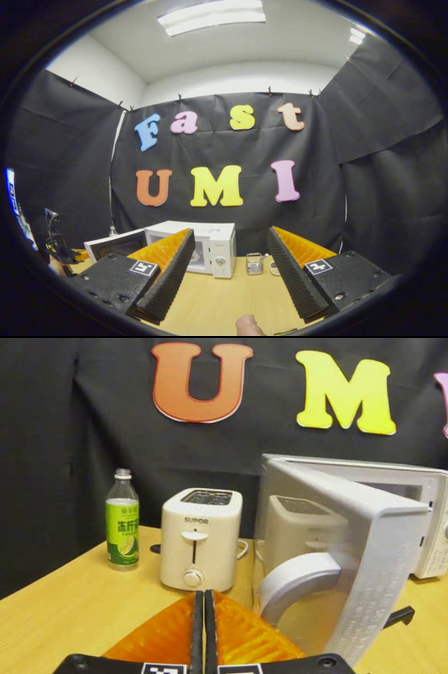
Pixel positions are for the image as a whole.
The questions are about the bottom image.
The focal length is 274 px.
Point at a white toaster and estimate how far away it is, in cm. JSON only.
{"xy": [200, 551], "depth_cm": 38.9}
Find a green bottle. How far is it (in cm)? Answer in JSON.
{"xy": [122, 519], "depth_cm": 44.5}
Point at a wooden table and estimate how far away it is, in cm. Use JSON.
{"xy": [35, 627], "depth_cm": 23.9}
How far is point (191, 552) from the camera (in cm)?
39.0
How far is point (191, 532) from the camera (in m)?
0.387
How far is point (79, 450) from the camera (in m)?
0.809
